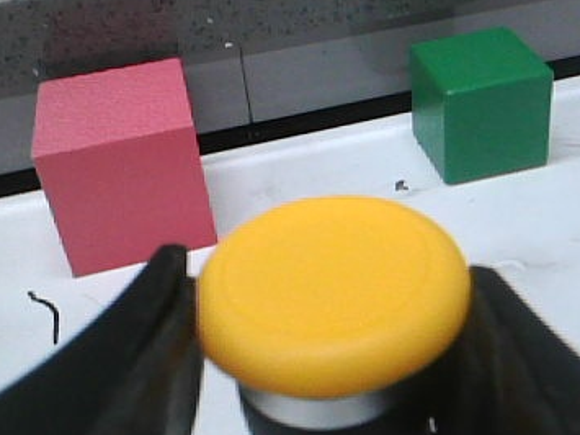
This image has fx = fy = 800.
Q1. Which is nearer in depth, the spot at pixel (481, 329) or the spot at pixel (445, 22)? Answer in a sentence.
A1. Of the spot at pixel (445, 22) and the spot at pixel (481, 329), the one nearer the lens is the spot at pixel (481, 329).

Q2. What is the direct line distance between the spot at pixel (481, 329) and the spot at pixel (445, 22) in meters? Answer in a sentence.
A2. A string stretched from the spot at pixel (481, 329) to the spot at pixel (445, 22) would measure 0.298 meters.

Q3. Could you estimate how far the spot at pixel (335, 298) is from the camera in meters? Answer in a sentence.
A3. The spot at pixel (335, 298) is at a depth of 0.107 meters.

Q4. How far off is the spot at pixel (530, 144) from whoever took this picture in meters? Answer in a sentence.
A4. The z-distance from the camera to the spot at pixel (530, 144) is 0.345 meters.

Q5. does the spot at pixel (98, 152) exceed 0.54 meters in distance from the camera
True or false?
A5. False.

